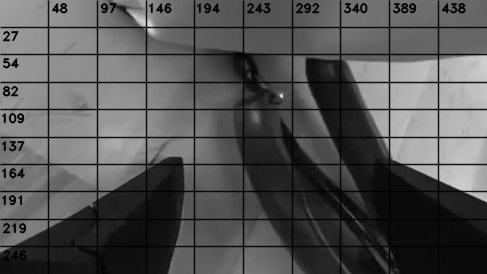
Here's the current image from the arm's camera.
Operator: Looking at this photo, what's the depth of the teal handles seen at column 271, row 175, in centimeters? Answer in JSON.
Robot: {"answer_cm": 11.1}
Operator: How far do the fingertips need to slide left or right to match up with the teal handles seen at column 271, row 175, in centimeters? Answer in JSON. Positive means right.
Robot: {"right_cm": -0.3}
